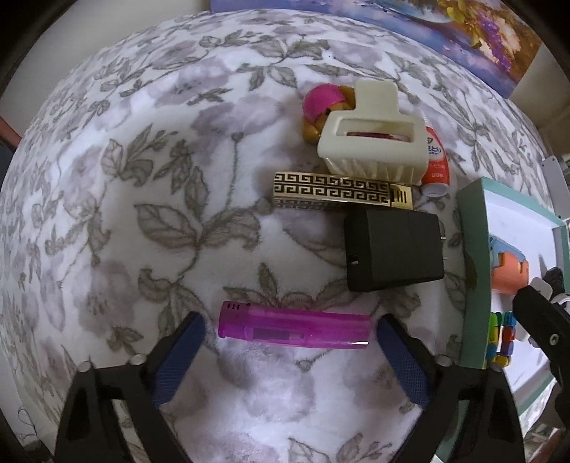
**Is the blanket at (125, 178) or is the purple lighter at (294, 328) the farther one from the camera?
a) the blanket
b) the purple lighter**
a

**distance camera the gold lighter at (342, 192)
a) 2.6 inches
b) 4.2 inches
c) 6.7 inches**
b

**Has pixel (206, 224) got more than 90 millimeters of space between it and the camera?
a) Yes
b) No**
a

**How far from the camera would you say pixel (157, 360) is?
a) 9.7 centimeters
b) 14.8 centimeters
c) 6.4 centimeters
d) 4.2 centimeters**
c

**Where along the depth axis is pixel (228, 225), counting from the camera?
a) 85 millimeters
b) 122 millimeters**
b

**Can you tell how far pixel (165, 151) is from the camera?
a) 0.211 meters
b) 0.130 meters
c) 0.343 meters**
b

